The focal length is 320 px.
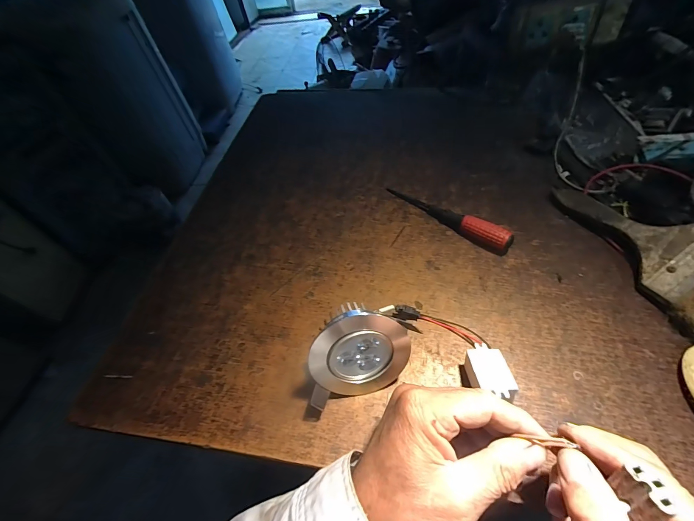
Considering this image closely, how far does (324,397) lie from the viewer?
0.267m

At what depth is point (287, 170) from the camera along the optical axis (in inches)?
18.46

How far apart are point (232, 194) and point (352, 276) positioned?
212 mm

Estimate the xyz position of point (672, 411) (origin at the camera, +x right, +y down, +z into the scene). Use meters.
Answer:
(0.264, 0.122, 0.258)

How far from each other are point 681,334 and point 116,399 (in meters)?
0.514

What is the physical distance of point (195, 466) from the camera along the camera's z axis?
102.0cm

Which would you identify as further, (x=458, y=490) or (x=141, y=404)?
(x=141, y=404)

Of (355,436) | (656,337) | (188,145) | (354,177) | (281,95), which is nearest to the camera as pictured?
(355,436)

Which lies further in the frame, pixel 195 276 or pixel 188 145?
pixel 188 145

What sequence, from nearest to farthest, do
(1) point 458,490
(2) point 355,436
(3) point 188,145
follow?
(1) point 458,490
(2) point 355,436
(3) point 188,145

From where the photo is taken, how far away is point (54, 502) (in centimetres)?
92.9

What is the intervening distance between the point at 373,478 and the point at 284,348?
0.474 feet

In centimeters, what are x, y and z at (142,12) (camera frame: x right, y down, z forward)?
(-88.6, -107.6, 138.0)

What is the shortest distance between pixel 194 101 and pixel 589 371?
2.020 meters

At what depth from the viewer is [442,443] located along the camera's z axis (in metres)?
0.193

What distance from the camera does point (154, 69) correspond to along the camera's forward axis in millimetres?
1447

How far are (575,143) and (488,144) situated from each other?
0.396ft

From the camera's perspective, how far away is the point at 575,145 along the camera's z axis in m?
0.459

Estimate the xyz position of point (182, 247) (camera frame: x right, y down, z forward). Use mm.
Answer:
(-202, -16, 391)

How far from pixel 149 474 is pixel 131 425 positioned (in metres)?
0.950

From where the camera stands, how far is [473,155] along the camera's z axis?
0.466 meters

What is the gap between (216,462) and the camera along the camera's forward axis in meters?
1.058

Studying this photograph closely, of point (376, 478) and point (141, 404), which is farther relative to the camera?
point (141, 404)
